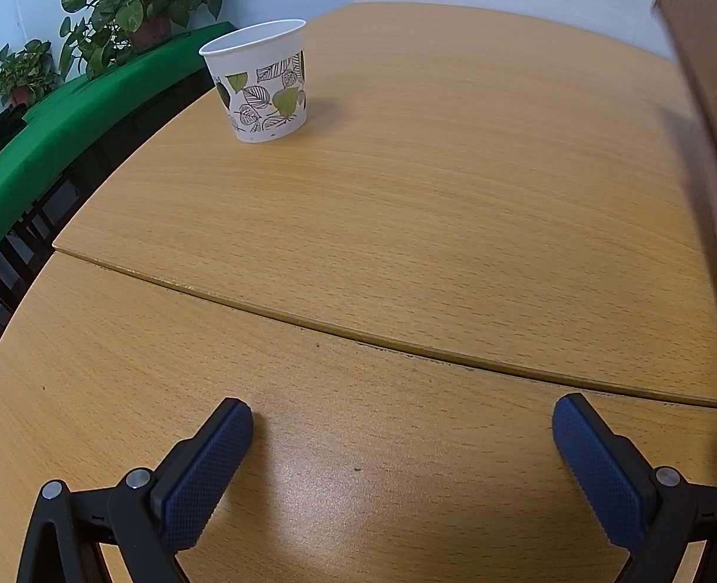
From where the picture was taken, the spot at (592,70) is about 301 mm away.
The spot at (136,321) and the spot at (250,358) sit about 68 mm from each other.
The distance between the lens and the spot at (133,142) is 684 mm.
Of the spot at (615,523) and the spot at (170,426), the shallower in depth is the spot at (615,523).
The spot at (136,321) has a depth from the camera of 149 mm.
